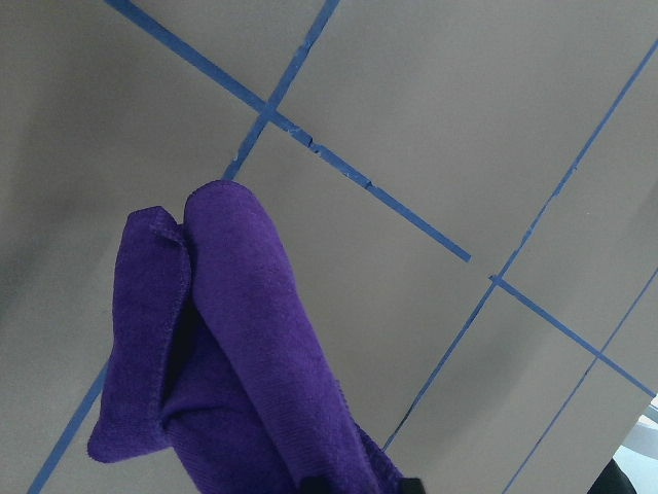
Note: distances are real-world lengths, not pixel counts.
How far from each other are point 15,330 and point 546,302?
2.193 feet

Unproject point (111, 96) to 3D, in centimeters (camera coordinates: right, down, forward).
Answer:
(-15.0, -10.6, 32.9)

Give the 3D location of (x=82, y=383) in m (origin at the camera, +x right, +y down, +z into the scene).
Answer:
(-0.205, 0.111, 0.398)

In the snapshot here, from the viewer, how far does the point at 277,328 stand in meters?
0.229

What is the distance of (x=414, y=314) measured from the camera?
22.81 inches

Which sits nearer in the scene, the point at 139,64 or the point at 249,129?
the point at 139,64

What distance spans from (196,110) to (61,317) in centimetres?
19.1

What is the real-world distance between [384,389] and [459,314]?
0.450 feet

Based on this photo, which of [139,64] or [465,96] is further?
[465,96]

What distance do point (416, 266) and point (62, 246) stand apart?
0.357 m

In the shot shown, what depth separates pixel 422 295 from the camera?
22.58 inches

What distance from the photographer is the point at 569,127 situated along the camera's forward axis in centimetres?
59.0

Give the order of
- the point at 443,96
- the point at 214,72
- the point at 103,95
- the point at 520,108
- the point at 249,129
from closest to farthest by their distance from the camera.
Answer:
the point at 103,95 < the point at 214,72 < the point at 249,129 < the point at 443,96 < the point at 520,108

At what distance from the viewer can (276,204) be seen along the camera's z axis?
16.79 inches

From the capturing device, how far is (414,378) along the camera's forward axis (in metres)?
0.628

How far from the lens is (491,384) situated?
0.734 m

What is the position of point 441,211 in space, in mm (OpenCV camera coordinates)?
(125, -43, 535)

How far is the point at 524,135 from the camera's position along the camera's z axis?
55.5 cm

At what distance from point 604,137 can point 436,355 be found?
1.201 ft

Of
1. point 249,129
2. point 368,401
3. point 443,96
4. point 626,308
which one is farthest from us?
point 626,308

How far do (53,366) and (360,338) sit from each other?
0.305 meters

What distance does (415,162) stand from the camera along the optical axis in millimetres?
489
